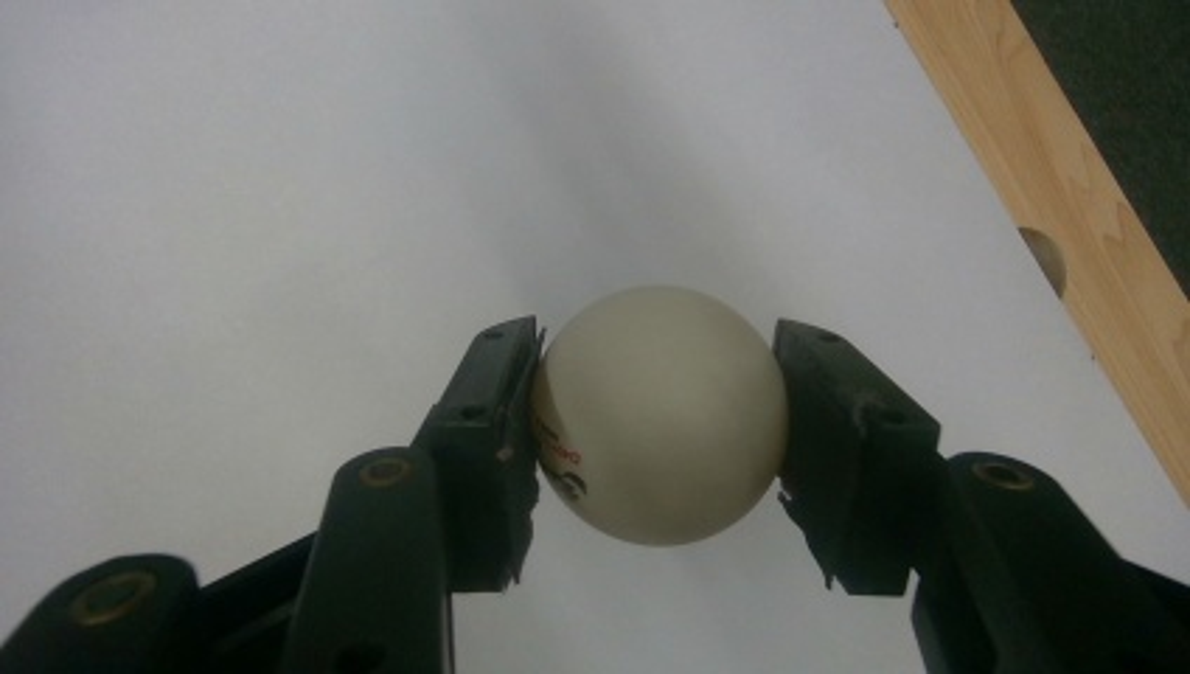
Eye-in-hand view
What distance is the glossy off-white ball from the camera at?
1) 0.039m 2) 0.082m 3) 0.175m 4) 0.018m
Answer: 2
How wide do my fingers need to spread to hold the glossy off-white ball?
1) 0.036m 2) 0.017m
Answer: 1
